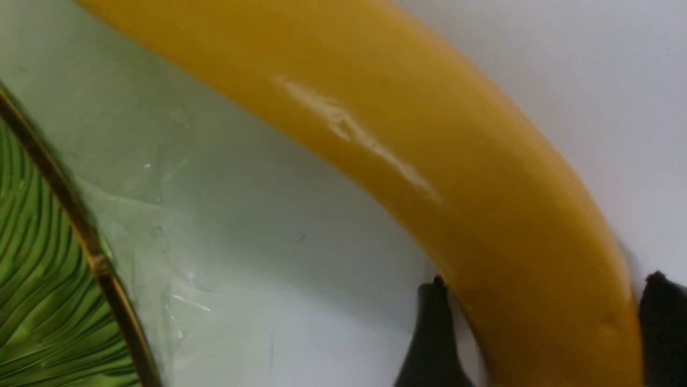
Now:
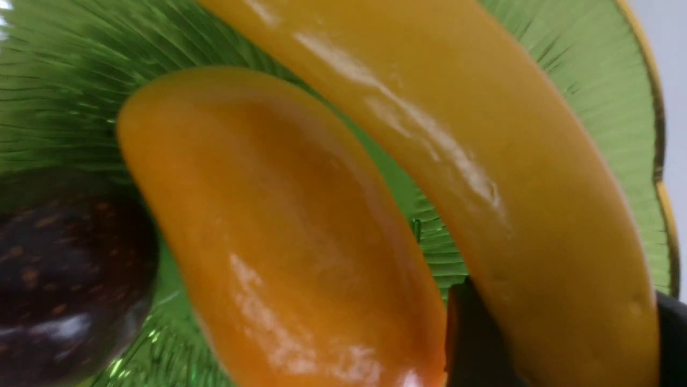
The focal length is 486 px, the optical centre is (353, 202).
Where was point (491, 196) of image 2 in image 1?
moved
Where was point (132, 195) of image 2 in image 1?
out of view
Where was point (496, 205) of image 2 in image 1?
moved
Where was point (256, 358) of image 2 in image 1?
out of view
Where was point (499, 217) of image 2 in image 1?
moved
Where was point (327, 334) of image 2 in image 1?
out of view
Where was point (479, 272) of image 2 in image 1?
on the gripper
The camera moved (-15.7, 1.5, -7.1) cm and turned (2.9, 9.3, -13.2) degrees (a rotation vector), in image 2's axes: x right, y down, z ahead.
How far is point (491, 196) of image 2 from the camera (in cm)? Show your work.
Match in image 1: it moved, so can't triangulate
Depth by eye ≈ 7.0 cm
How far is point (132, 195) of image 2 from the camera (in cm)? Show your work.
Match in image 1: out of view, so can't triangulate
Depth by eye ≈ 14.9 cm
